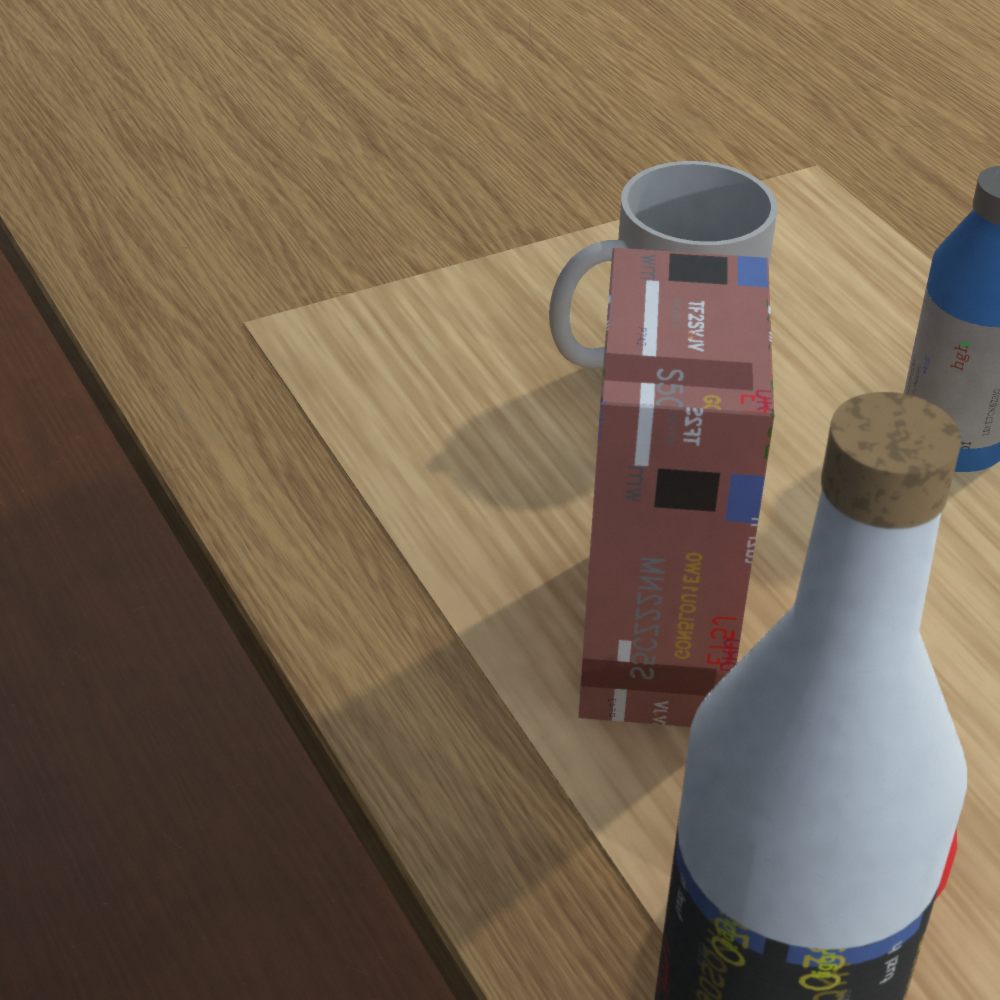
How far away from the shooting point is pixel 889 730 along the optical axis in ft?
1.49

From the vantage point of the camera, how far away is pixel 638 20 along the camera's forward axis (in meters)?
1.22

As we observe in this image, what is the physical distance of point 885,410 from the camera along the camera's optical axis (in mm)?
423

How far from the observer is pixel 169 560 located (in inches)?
77.75

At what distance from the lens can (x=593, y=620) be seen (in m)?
0.71

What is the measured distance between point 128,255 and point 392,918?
820mm

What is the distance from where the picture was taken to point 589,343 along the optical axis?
37.20 inches

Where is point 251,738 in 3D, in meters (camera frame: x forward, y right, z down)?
(1.786, -0.247, 0.237)

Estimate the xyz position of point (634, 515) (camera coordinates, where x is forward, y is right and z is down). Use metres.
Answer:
(0.671, 0.050, 0.006)

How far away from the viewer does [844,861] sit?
1.525ft

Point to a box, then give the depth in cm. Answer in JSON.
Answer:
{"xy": [675, 480], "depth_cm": 65.8}

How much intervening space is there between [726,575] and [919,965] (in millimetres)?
160

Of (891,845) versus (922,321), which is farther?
(922,321)

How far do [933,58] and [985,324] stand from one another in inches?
17.22

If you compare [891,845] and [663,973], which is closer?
[891,845]

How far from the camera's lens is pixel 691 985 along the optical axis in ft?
1.74

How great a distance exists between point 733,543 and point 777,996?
210 millimetres

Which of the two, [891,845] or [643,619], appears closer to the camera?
[891,845]
